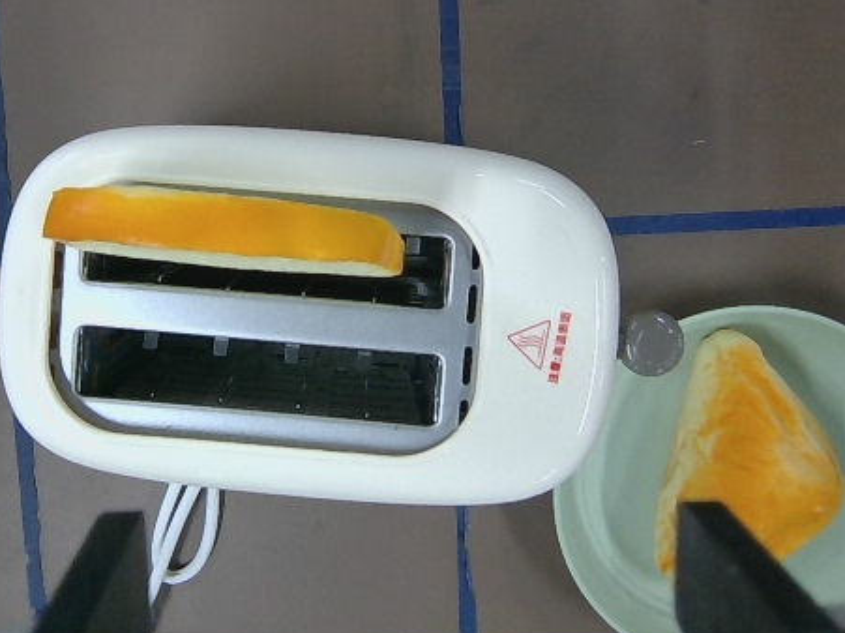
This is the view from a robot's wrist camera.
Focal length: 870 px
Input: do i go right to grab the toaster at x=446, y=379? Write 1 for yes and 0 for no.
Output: 1
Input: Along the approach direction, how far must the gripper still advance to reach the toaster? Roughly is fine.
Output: 15 cm along the approach axis.
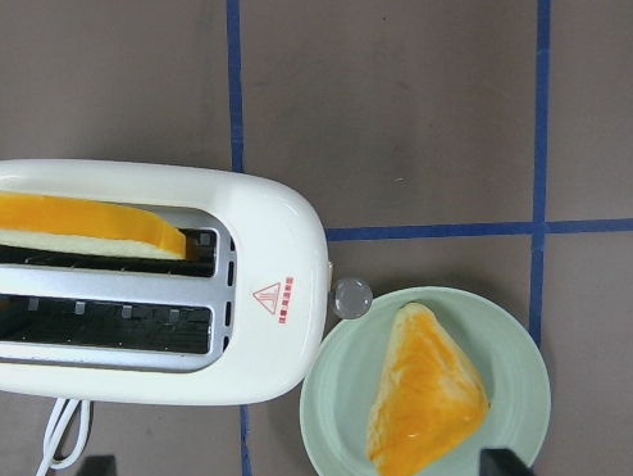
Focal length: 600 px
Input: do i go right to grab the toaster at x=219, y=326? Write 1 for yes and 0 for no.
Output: 0
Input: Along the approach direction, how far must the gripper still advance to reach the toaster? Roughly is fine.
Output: 16 cm along the approach axis.
